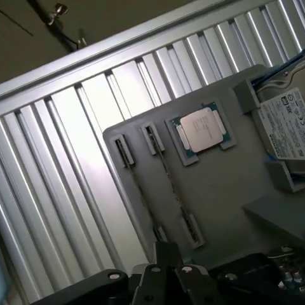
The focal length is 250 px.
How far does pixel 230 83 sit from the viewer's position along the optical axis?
11.57 inches

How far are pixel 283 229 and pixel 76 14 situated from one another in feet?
4.29

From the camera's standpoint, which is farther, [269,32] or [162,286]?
[269,32]

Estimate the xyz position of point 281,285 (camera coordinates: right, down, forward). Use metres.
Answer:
(0.114, 0.117, 0.221)

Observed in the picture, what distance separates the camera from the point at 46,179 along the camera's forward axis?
297mm

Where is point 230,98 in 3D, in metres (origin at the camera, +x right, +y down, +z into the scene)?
(0.091, -0.063, 0.293)

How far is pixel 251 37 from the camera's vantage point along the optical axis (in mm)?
304

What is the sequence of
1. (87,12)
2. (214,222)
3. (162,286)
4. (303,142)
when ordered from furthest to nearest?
(87,12)
(214,222)
(303,142)
(162,286)

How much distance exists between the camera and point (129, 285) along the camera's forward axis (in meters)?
0.10

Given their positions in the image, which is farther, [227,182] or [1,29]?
[1,29]

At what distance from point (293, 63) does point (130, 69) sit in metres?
0.17

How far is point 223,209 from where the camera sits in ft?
0.95

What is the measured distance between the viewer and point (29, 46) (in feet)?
3.93

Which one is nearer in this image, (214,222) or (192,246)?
(192,246)

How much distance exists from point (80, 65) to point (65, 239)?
211mm

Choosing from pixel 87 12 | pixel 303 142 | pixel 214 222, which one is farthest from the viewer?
pixel 87 12

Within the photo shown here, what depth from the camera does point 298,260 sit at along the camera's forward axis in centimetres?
23.9

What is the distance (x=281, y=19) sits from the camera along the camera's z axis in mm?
306

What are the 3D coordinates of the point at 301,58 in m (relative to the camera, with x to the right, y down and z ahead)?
(0.110, -0.070, 0.187)

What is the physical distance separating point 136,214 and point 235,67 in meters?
0.21

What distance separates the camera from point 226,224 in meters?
0.29

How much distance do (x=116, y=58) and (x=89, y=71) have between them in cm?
3.6

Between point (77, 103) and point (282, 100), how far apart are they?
0.714 feet
